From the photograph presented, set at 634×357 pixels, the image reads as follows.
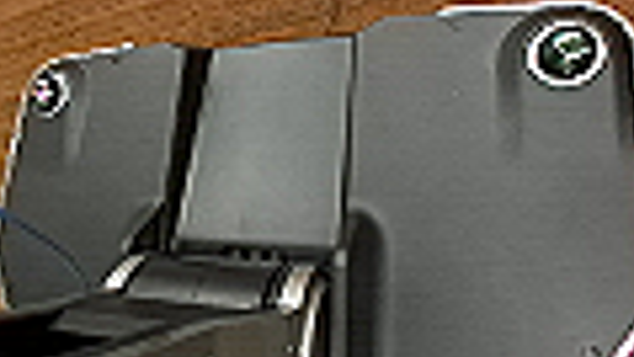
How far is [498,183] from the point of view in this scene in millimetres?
406

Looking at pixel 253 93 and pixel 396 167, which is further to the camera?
pixel 253 93

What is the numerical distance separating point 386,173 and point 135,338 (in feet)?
0.88

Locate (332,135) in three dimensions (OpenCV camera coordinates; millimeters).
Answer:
(15, -43, 482)

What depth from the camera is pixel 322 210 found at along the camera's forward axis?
18.00 inches

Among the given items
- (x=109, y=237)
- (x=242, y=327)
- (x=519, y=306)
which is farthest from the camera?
(x=109, y=237)

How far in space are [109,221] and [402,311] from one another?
31.1 cm

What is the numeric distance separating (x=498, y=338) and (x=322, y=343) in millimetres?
142

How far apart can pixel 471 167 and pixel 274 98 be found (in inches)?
8.52

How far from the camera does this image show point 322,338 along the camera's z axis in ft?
1.15

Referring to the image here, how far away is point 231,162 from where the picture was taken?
503mm

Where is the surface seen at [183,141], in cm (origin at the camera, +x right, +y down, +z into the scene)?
(-14.3, -4.0, 50.7)

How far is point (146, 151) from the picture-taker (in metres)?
0.50

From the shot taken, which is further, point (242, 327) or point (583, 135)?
point (583, 135)

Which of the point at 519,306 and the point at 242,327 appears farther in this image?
the point at 519,306

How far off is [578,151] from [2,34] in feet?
3.37

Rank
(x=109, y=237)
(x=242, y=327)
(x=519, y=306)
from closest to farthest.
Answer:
(x=242, y=327), (x=519, y=306), (x=109, y=237)

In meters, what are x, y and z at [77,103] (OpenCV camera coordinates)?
(-0.277, -0.087, 0.541)

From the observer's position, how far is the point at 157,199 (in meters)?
0.48

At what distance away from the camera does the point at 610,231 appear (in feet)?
1.25

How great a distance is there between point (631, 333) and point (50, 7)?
100.1 centimetres

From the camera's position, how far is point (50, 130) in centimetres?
54.4

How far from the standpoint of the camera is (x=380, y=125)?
1.440ft
